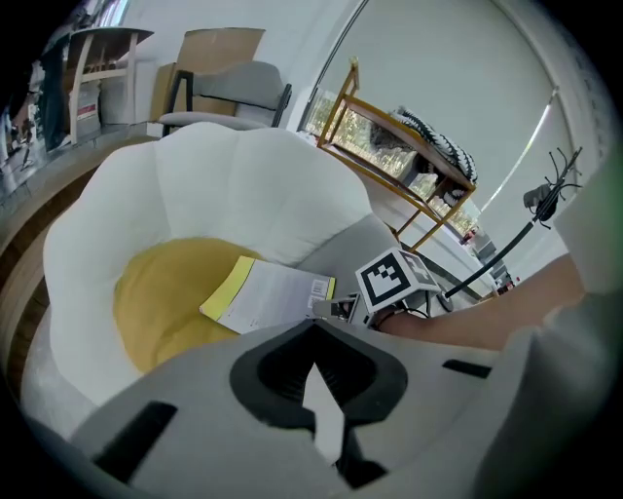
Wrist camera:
### Does the spot at (344, 281) lie beyond 0.2 m of the camera?
yes

### From the camera, how far is the spot at (385, 160)?
0.998 m

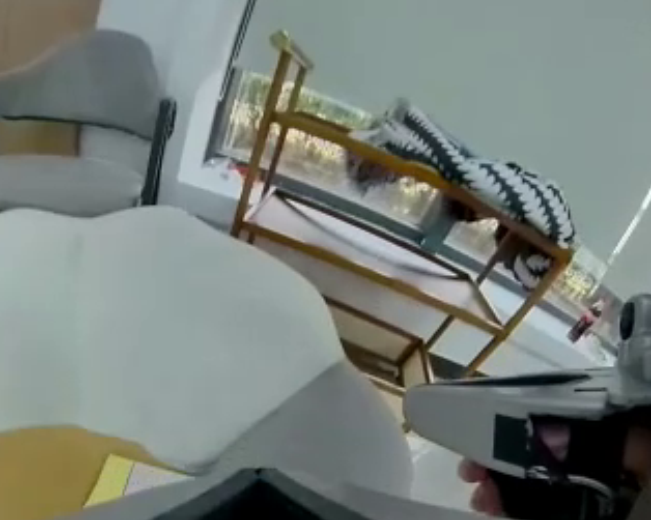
### Does the spot at (519, 444) lie beyond 0.19 m of the camera?
no

### From the camera, how far is the spot at (515, 243)?
0.894 m

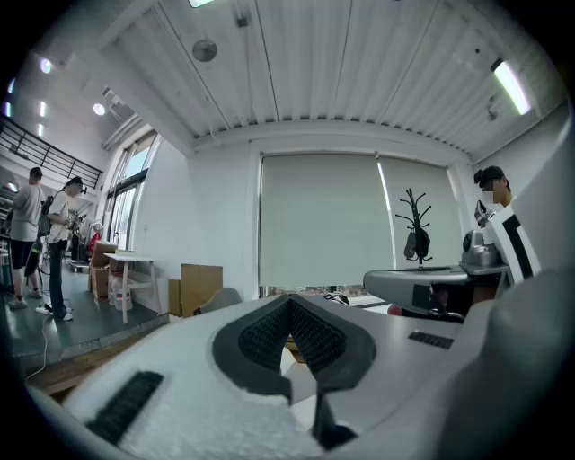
### Does the spot at (167, 252) lie beyond 0.6 m of the camera?
yes

### From the camera, how far is the spot at (402, 212)?
1.505 m

